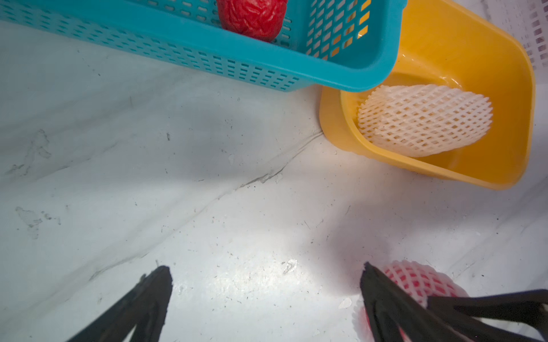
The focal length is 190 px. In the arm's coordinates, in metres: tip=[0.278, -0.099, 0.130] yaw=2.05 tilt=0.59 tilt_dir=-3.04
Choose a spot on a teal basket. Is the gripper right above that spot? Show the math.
Teal basket: pixel (335, 45)
Going straight down, the gripper lands at: (244, 228)
Error right in the image ≈ 0.071 m
Error up in the image ≈ 0.155 m
Image right, in the arm's axes = (cos(yaw), sin(yaw)) = (cos(2.05), sin(2.05)) = (-0.461, 0.887)
Image up, in the arm's axes = (-sin(yaw), cos(yaw)) = (-0.887, -0.461)
Move = error right · image right + error up · image up = 0.071 · (-0.461, 0.887) + 0.155 · (-0.887, -0.461) = (-0.170, -0.008) m
Target = tip + move = (0.278, -0.099) + (-0.170, -0.008) = (0.108, -0.107) m
Length of the move = √((-0.170)² + (-0.008)²) = 0.170 m
Lined up (within 0.02 m)? 0.170 ≥ 0.02, so no
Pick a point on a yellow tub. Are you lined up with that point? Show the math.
Yellow tub: pixel (455, 51)
Going straight down, the gripper lands at: (244, 228)
Error right in the image ≈ 0.255 m
Error up in the image ≈ 0.194 m
Image right, in the arm's axes = (cos(yaw), sin(yaw)) = (cos(2.05), sin(2.05)) = (-0.461, 0.887)
Image up, in the arm's axes = (-sin(yaw), cos(yaw)) = (-0.887, -0.461)
Move = error right · image right + error up · image up = 0.255 · (-0.461, 0.887) + 0.194 · (-0.887, -0.461) = (-0.290, 0.137) m
Target = tip + move = (0.278, -0.099) + (-0.290, 0.137) = (-0.012, 0.038) m
Length of the move = √((-0.290)² + 0.137²) = 0.321 m
Lined up (within 0.02 m)? 0.321 ≥ 0.02, so no
